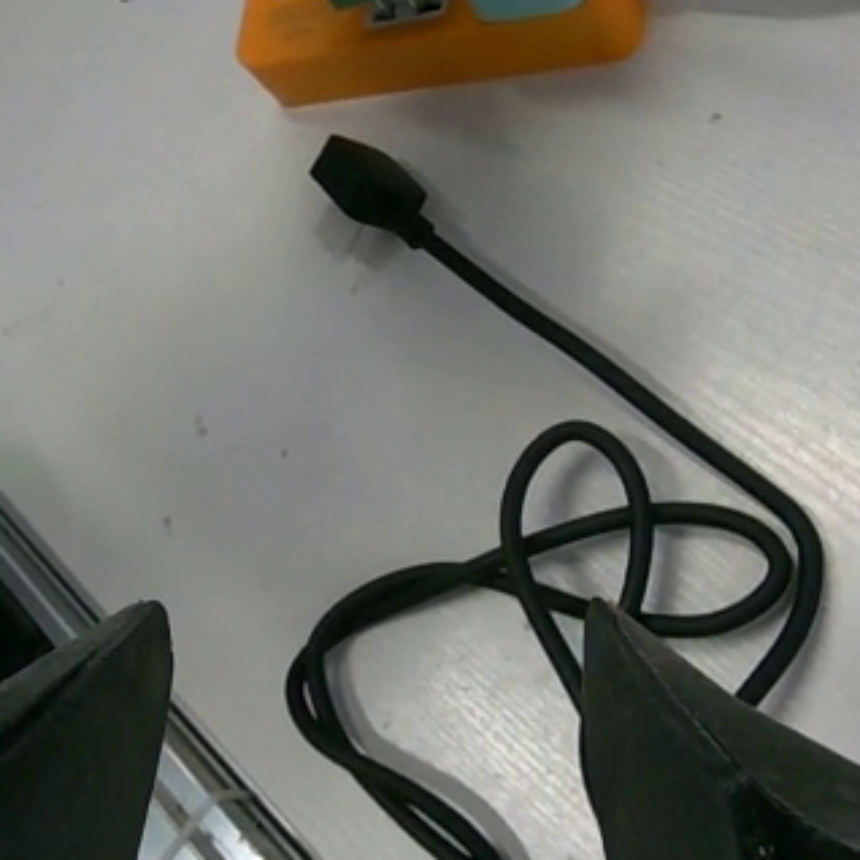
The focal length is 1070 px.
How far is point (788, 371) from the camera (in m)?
0.32
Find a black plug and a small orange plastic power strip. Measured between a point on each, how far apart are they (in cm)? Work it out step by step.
Black plug: at (361, 179), depth ≈ 37.6 cm
Small orange plastic power strip: at (312, 52), depth ≈ 40.4 cm
Gap in the image plane ≈ 6.1 cm
Depth gap = 40.4 - 37.6 = 2.8 cm
Straight-line distance = sqrt(gap in the image plane^2 + depth gap^2) = sqrt(6.1^2 + 2.8^2) = 6.7 cm
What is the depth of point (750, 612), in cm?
30.3
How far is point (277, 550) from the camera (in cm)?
39.8
